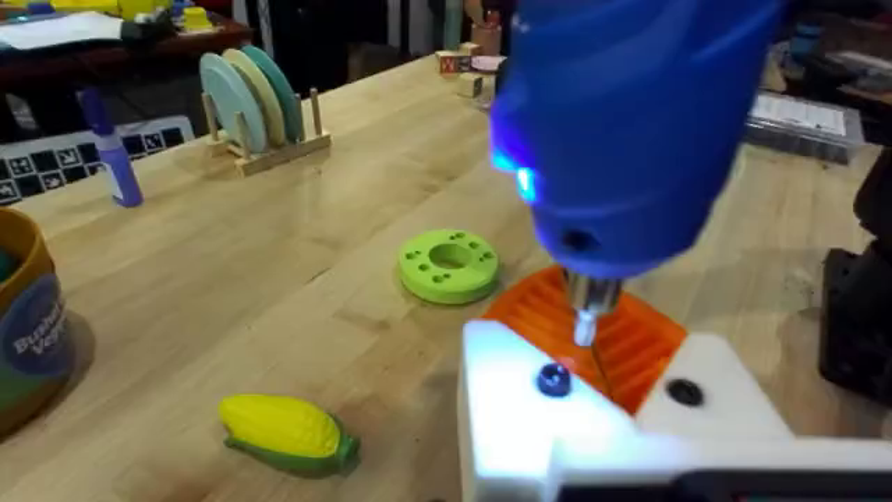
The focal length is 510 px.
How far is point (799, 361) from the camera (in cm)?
40.1
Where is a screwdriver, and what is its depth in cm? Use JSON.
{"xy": [627, 127], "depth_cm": 8.1}
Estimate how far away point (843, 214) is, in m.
0.593
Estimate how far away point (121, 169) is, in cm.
50.3
